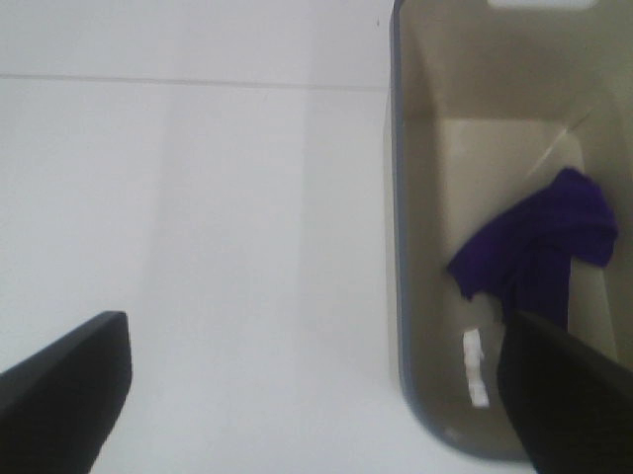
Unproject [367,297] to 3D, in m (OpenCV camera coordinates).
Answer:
(0.051, 0.078, 0.498)

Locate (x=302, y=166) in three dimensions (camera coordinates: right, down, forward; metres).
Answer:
(-0.016, -0.059, 0.541)

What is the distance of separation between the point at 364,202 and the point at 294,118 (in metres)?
0.127

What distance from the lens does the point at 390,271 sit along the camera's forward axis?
505 mm

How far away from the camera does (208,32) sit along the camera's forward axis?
0.588m

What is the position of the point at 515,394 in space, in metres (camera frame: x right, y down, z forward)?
(0.046, 0.040, 0.114)

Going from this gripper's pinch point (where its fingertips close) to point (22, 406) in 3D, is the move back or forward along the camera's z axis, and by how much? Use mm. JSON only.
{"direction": "back", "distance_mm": 43}

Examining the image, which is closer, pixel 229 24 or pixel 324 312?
pixel 324 312

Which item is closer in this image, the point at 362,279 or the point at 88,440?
the point at 88,440

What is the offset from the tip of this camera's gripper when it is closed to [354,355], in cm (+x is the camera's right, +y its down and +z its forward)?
(3.7, 10.0, 36.2)

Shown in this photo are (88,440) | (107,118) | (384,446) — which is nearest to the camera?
(88,440)

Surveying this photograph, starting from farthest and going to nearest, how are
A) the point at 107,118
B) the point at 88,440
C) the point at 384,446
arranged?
1. the point at 107,118
2. the point at 384,446
3. the point at 88,440

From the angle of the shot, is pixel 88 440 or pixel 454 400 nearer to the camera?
pixel 88 440

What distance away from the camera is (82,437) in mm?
96

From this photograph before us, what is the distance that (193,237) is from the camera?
1.713ft

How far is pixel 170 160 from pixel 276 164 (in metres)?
0.117

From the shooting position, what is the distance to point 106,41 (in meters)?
0.587

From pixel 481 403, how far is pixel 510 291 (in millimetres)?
108

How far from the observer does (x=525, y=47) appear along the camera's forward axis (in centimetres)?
43.5

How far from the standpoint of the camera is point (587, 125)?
1.718ft

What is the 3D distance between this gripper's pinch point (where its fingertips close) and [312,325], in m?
0.379

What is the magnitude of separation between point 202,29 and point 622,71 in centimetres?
44.4

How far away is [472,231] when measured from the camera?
51.3 centimetres

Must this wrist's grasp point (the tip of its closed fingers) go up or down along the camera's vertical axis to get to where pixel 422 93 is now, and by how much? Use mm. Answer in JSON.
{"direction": "up", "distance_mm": 159}

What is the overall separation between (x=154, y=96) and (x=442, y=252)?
0.364 meters

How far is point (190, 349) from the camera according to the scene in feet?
1.604

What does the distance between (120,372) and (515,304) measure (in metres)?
0.433
